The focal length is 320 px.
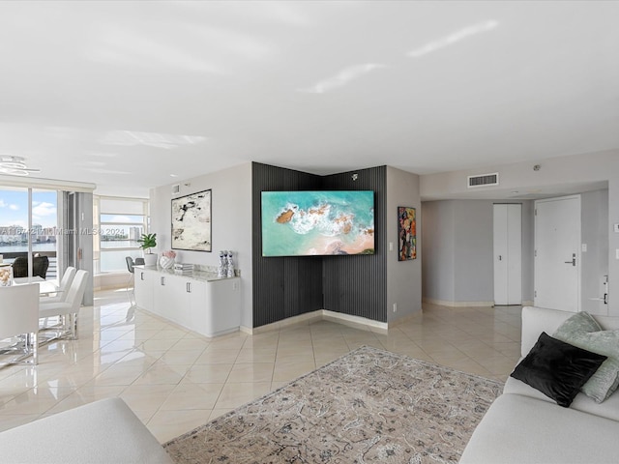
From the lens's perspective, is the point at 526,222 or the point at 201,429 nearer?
the point at 201,429

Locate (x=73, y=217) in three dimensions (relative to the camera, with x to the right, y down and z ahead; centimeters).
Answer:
(-469, -28, 626)

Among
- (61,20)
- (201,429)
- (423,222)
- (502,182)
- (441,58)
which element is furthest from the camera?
(423,222)

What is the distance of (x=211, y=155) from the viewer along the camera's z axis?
3.96m

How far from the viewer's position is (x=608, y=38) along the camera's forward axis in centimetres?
163

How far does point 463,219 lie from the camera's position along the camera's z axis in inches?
233

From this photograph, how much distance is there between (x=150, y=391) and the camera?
2812 millimetres

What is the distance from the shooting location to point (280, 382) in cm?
296

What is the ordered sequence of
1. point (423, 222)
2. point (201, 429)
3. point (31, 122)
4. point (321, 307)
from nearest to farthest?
point (201, 429) < point (31, 122) < point (321, 307) < point (423, 222)

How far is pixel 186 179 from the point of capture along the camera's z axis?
5.62 meters

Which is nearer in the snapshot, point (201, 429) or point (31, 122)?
point (201, 429)

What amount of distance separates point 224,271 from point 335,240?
1652 millimetres

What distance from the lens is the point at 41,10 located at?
1.41 meters

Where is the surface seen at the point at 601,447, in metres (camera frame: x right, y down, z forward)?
(1.31, 0.97, 1.41)

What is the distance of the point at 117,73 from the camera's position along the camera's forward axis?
1931 mm

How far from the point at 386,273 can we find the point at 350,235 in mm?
777

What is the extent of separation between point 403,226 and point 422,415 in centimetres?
300

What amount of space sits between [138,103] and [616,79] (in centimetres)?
331

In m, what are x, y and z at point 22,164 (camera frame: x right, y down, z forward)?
(-3.60, -0.84, 3.96)

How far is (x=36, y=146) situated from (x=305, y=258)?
11.9 ft

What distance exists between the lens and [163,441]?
83.0 inches

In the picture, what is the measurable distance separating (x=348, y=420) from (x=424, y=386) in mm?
916

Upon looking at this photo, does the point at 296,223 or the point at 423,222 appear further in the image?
the point at 423,222
